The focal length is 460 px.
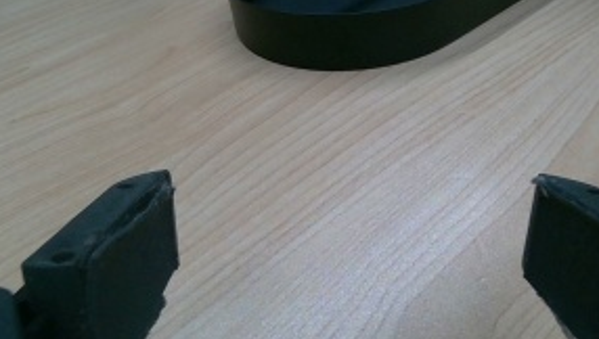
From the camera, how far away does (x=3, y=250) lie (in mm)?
175

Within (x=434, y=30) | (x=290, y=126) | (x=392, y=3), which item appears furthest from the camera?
(x=392, y=3)

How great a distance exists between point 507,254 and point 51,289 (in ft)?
0.431

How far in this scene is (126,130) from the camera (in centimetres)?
22.1

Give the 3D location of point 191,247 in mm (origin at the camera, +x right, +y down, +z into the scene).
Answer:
(-39, 29, 166)

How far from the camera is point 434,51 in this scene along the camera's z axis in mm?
238

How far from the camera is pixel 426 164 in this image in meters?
0.180

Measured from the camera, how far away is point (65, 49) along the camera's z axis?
0.960 ft

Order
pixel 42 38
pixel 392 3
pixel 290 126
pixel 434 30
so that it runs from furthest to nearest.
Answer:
1. pixel 42 38
2. pixel 392 3
3. pixel 434 30
4. pixel 290 126

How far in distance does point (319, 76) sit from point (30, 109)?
0.157 m

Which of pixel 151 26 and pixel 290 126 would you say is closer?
pixel 290 126

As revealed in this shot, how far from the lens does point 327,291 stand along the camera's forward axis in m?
0.145

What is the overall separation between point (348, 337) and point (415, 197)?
60 millimetres

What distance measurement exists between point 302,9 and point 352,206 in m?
0.168

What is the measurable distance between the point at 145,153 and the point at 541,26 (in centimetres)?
21.6

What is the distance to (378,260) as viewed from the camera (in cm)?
15.1

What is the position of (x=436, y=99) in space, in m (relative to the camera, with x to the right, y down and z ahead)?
(0.063, -0.032, 0.209)

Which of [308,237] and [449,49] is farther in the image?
[449,49]

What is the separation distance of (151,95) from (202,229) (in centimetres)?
10.3

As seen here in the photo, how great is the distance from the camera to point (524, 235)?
15.0cm

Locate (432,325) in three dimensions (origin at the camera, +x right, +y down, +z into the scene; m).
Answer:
(0.039, 0.046, 0.132)

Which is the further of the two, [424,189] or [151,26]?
[151,26]

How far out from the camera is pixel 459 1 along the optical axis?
23.0 centimetres
